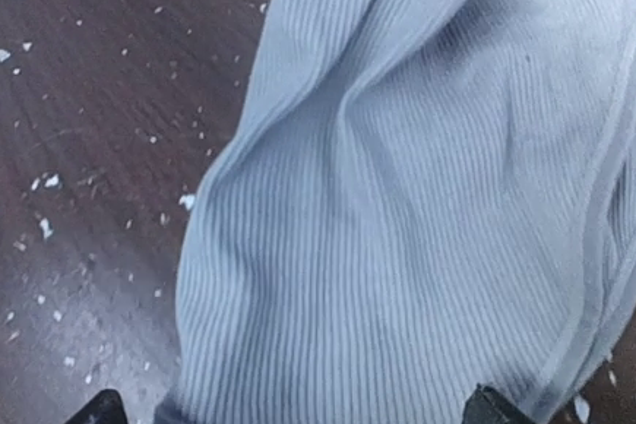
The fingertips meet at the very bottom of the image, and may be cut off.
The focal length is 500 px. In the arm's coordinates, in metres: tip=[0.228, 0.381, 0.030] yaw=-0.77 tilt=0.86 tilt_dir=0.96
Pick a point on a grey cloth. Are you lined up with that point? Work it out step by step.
Grey cloth: pixel (432, 214)
Spot straight below the gripper: (305, 414)
Error right in the picture ≈ 0.033 m
Error up in the picture ≈ 0.046 m
Picture right, in the arm's axes = (cos(yaw), sin(yaw)) = (cos(-0.77), sin(-0.77)) = (0.718, -0.696)
Picture up, in the arm's axes = (-sin(yaw), cos(yaw)) = (0.696, 0.718)
Move = error right · picture right + error up · picture up = 0.033 · (0.718, -0.696) + 0.046 · (0.696, 0.718) = (0.056, 0.010) m
Goal = tip + move = (0.228, 0.381) + (0.056, 0.010) = (0.284, 0.391) m
Length of the move = √(0.056² + 0.010²) = 0.057 m
Lined up (within 0.02 m)? 0.057 ≥ 0.02, so no
